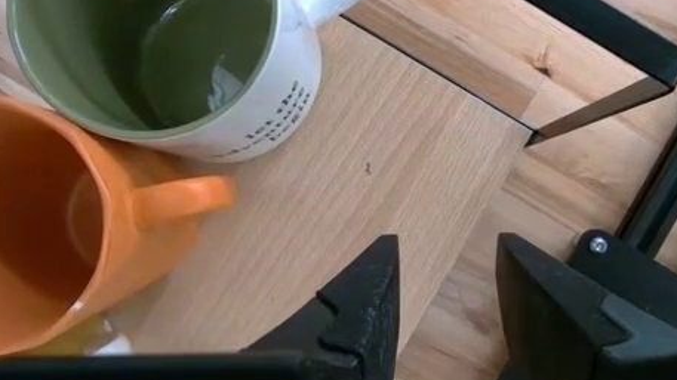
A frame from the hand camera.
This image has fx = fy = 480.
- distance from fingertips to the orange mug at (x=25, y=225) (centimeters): 21.6
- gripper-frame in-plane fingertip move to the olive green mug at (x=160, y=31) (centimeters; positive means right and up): (-13.9, 3.7)
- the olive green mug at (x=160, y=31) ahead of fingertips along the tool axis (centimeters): 16.3
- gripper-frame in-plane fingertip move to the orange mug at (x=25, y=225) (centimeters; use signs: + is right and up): (-18.6, -4.4)
